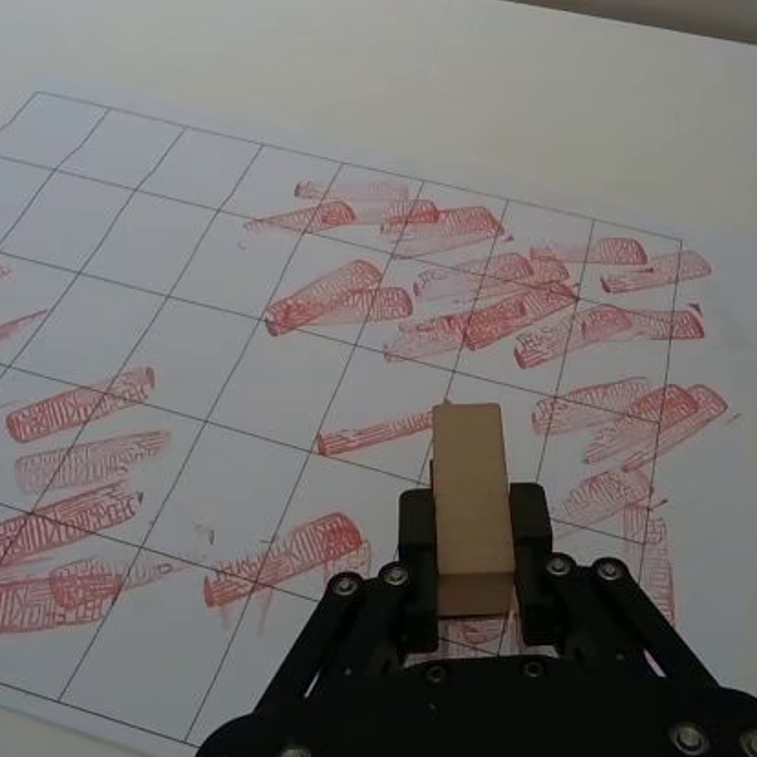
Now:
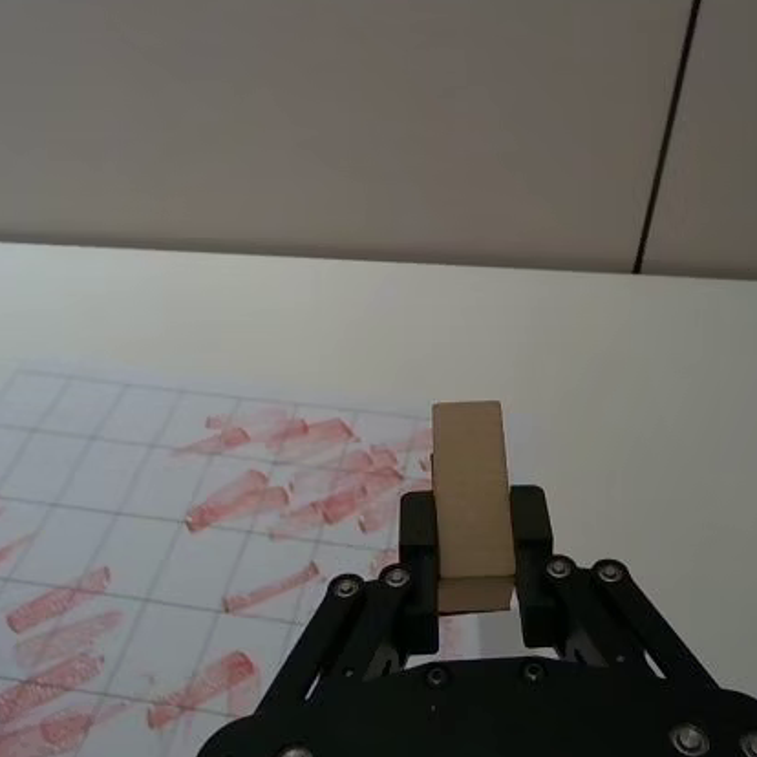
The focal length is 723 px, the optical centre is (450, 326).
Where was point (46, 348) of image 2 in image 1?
[76, 66]
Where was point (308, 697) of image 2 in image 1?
on the gripper
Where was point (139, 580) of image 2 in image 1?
[197, 392]
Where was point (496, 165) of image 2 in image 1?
out of view
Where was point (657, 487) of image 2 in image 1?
out of view
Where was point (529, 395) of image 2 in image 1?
[752, 211]
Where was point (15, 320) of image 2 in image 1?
[35, 26]
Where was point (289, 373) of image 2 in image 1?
[414, 139]
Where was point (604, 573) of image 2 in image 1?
on the gripper
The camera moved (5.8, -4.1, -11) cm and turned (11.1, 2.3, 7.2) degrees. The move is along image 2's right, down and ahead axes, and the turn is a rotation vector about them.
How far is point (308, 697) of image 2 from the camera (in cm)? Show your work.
Match in image 1: it moves with the camera, so can't triangulate
Depth by eye ≈ 11.7 cm
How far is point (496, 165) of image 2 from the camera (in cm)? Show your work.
Match in image 1: out of view, so can't triangulate
Depth by eye ≈ 42.7 cm
